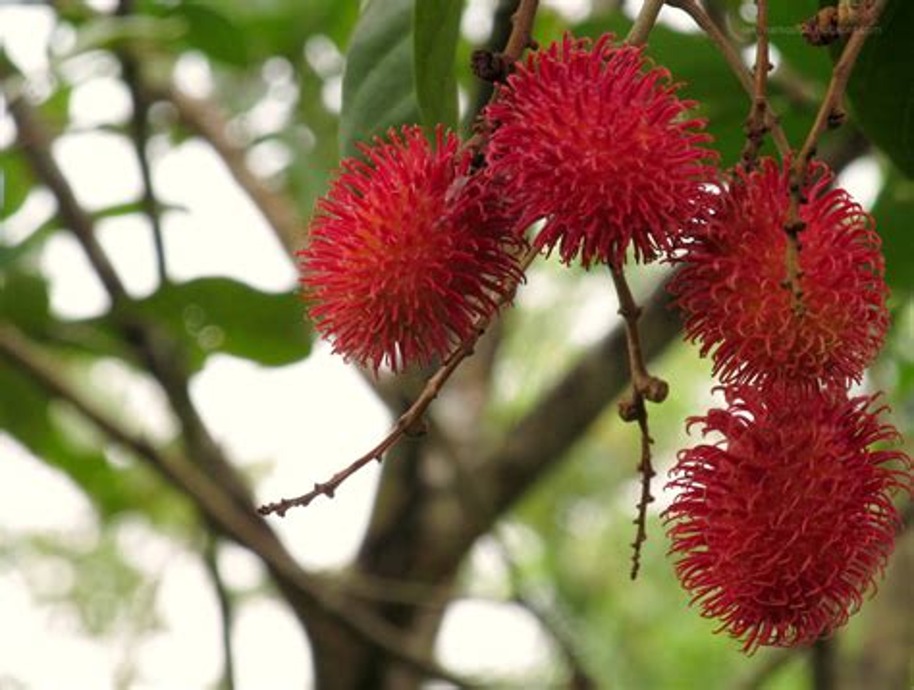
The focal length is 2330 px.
Q: Find the depth of the thin twig at [637, 405]. A rough figure will do. Tell me briefly.
A: Depth: 545 mm.
Q: Check the photo: how much farther is the green leaf at [226, 320] than the red rambutan at [785, 513]? A rough figure will do. Answer in a sentence.
A: It's 276 mm farther away.
Q: Which one is farther, camera-wise: the spot at [0, 251] or the spot at [403, 291]? Answer in a sentence.
A: The spot at [0, 251] is further away.
Q: From the camera, how far is the spot at [801, 504]? A rough figure will do. Tell me briefly.
A: Maybe 557 mm.
Q: Depth reading at the spot at [700, 201]? A rough figure will do. Tell me briefly.
A: Roughly 538 mm from the viewpoint.
